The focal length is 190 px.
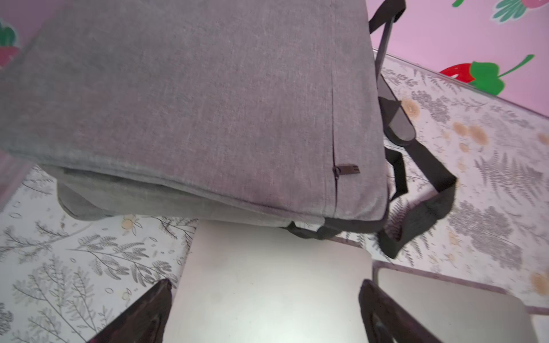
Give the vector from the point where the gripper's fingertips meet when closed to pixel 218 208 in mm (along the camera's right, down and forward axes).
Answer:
(-40, -27, 58)

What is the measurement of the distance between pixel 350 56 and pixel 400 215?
21.0 cm

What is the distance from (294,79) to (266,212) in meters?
0.118

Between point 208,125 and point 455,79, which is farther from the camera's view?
point 455,79

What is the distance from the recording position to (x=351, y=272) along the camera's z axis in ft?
0.762

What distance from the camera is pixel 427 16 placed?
341mm

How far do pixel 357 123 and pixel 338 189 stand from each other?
71 millimetres

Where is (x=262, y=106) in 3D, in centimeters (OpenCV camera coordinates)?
(-0.4, -5.5, 15.8)

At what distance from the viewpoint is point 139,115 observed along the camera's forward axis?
0.418ft

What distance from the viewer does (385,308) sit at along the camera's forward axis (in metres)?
0.071

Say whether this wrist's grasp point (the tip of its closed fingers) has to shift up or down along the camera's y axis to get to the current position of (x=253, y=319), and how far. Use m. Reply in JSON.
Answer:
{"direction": "down", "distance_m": 0.082}

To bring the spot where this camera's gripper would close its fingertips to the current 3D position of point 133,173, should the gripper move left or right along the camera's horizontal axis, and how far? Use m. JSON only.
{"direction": "left", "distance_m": 0.085}

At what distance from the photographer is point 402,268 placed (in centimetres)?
24.9

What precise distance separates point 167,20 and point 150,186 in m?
0.127

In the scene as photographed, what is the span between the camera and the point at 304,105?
172 millimetres

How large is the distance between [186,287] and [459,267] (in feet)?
1.153

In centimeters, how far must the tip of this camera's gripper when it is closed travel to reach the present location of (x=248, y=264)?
12.2

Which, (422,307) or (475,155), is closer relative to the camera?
(422,307)

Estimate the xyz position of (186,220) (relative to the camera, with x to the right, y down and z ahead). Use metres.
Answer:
(-0.092, 0.045, 0.219)

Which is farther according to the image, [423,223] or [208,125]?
[423,223]

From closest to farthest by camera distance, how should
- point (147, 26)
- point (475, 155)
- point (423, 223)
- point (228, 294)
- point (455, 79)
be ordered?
point (147, 26)
point (228, 294)
point (423, 223)
point (475, 155)
point (455, 79)

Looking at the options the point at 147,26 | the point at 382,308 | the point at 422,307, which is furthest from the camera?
the point at 422,307

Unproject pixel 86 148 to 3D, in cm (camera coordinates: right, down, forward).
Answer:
(-10.8, -1.7, 11.4)

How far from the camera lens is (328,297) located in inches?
8.44

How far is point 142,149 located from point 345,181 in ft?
0.505

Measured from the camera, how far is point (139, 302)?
70mm

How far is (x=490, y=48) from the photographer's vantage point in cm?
38.4
